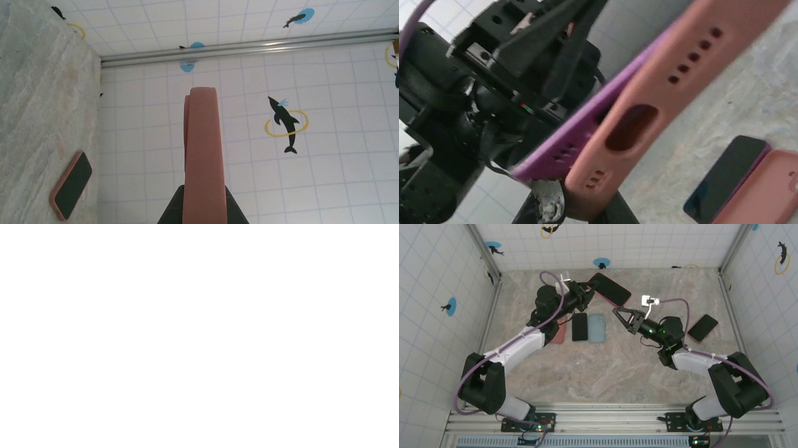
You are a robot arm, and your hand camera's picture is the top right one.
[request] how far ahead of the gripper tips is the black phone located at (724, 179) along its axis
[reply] ~0.268 metres
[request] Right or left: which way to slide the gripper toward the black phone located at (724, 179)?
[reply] Right
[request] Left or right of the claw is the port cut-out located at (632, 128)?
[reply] Right
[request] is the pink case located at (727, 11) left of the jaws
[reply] No
